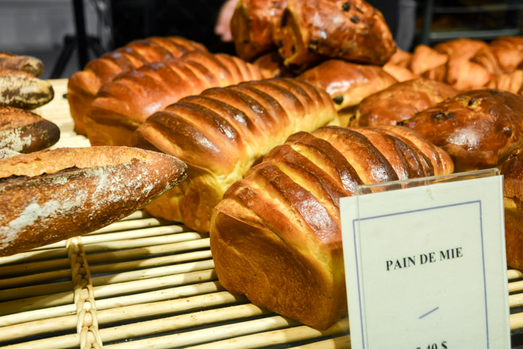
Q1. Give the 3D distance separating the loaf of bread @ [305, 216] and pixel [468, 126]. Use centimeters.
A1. Roughly 25.3 centimeters

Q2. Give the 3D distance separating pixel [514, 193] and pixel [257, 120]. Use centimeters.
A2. Roughly 25.5 centimeters

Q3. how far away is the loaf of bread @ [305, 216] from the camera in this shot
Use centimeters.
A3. Roughly 52.8 centimeters

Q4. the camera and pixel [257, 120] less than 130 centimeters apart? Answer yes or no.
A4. Yes

